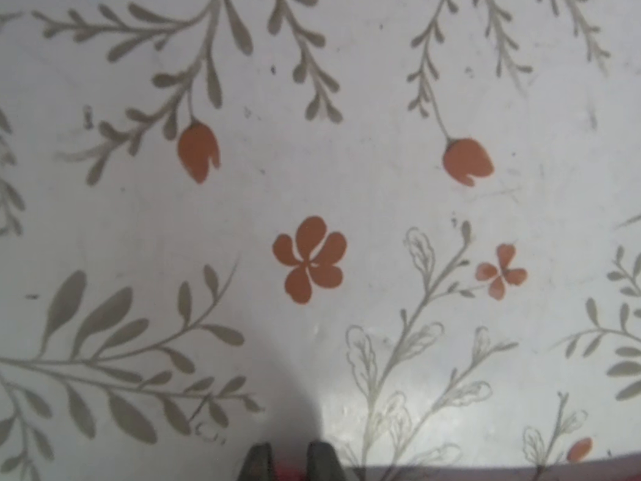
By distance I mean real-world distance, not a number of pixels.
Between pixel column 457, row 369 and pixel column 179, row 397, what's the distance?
about 6.6 centimeters
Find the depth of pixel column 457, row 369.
about 10.3 centimeters
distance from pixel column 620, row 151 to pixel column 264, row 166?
about 8.2 centimeters
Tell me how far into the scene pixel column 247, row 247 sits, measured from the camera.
about 8.6 centimeters
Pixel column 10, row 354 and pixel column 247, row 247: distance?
about 5.2 centimeters
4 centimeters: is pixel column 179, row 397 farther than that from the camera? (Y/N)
Y
